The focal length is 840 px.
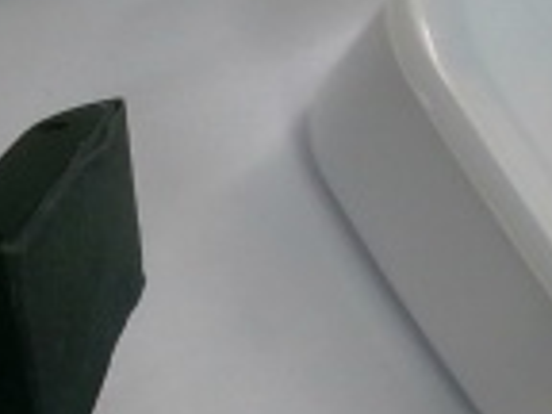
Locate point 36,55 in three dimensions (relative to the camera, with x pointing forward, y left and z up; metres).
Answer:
(0.201, 0.057, 0.036)

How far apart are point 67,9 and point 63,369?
0.144 metres

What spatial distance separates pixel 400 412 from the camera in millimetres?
203

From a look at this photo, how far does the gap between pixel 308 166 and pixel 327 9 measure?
5.4cm

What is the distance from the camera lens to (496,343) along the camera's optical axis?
0.188 m

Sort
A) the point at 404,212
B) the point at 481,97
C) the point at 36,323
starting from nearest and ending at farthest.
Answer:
the point at 36,323
the point at 481,97
the point at 404,212

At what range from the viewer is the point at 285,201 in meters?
0.214

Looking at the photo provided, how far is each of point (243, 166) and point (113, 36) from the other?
0.047 meters

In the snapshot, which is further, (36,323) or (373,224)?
(373,224)

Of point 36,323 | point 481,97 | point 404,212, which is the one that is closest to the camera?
point 36,323

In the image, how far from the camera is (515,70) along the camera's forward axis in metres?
0.173

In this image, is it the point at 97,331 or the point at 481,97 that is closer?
the point at 97,331

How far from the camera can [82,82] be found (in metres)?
0.204

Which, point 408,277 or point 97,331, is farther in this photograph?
point 408,277

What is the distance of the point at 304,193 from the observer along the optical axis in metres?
0.217

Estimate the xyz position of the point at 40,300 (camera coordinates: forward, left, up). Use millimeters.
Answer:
(80, 22, -9)

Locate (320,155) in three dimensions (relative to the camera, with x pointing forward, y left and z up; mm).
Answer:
(212, -12, 13)

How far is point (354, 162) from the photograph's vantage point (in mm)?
201

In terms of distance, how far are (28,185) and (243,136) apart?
5.21 inches

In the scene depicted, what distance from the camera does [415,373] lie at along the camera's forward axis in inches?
8.23

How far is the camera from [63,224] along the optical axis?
86mm

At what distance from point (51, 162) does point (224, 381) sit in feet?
0.352

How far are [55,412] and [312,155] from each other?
5.80 inches
